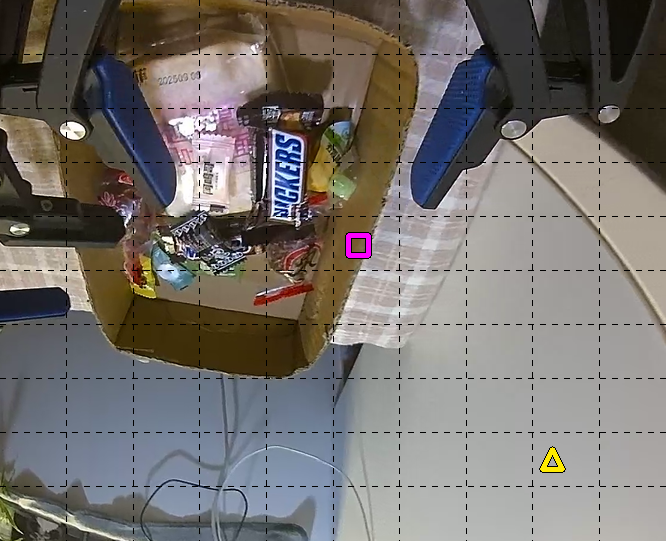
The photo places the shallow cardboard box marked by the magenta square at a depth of 0.21 m.
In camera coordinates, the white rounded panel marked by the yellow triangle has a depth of 0.14 m.
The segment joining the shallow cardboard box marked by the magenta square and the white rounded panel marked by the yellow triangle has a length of 0.16 m.
